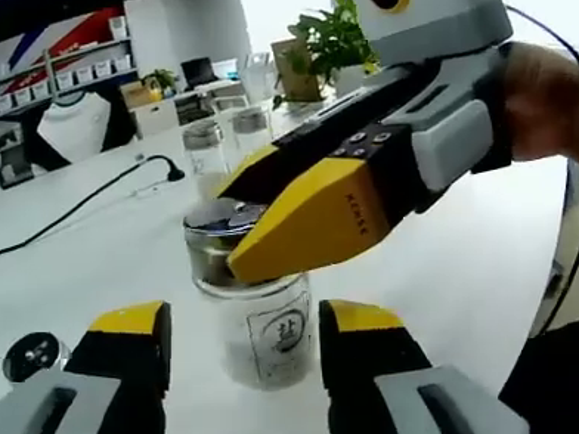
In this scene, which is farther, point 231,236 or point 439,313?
point 439,313

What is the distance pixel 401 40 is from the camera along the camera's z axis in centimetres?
13.1

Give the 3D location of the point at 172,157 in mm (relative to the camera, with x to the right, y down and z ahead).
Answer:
(-299, -149, 743)

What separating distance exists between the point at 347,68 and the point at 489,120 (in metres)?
0.897

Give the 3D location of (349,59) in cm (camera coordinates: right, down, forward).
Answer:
(20.0, -47.8, 86.7)

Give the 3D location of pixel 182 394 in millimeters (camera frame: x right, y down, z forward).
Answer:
(-70, 132, 189)

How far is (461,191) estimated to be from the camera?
37.4cm

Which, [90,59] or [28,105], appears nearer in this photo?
[28,105]

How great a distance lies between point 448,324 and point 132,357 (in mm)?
220

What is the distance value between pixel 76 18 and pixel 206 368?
18.605 feet

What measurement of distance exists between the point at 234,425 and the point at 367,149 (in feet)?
0.600

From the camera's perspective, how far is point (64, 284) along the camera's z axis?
1.016ft

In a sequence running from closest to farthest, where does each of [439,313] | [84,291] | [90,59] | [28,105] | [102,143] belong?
[439,313], [84,291], [102,143], [28,105], [90,59]

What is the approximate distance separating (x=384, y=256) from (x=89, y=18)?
563.0 cm

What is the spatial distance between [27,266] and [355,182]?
0.495m

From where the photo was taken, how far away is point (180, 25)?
4.366m

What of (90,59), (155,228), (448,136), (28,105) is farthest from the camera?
(90,59)

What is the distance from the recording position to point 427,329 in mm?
211

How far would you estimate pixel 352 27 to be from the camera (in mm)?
796

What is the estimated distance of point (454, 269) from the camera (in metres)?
0.260

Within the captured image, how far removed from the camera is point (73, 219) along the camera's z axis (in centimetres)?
47.8

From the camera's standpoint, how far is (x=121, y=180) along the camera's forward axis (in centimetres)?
63.2

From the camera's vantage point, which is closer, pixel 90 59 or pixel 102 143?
pixel 102 143
